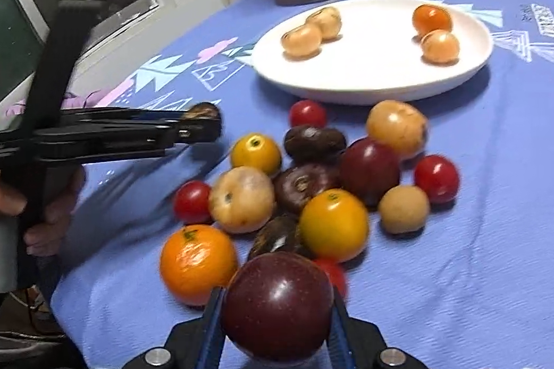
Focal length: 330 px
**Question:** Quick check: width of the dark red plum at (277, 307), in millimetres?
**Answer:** ~35 mm

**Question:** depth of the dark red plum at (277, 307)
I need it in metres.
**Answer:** ~0.10 m

